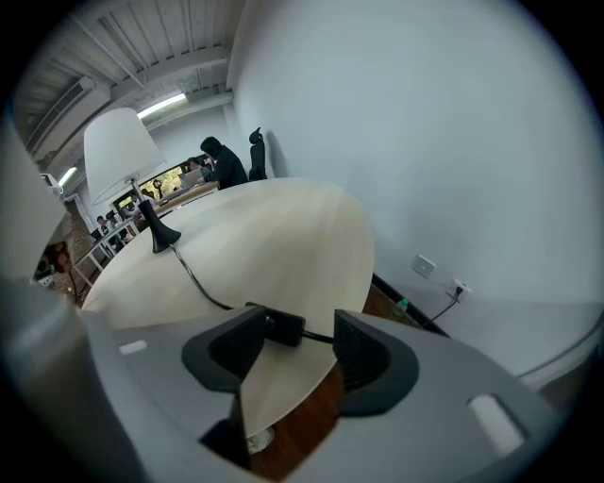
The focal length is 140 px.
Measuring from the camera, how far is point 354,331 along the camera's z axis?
0.069 meters

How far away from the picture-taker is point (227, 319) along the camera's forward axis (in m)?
0.069

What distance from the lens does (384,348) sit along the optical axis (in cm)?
4.7

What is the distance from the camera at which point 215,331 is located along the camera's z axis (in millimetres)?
56

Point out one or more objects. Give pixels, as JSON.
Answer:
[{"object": "switch", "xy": [282, 328]}, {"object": "lamp", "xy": [122, 142]}, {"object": "outlet", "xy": [425, 266]}]
